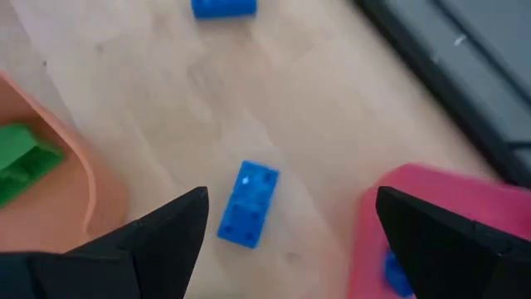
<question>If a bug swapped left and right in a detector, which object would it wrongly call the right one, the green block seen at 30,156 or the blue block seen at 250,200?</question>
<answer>the green block</answer>
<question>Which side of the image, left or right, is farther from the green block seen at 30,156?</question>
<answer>right</answer>
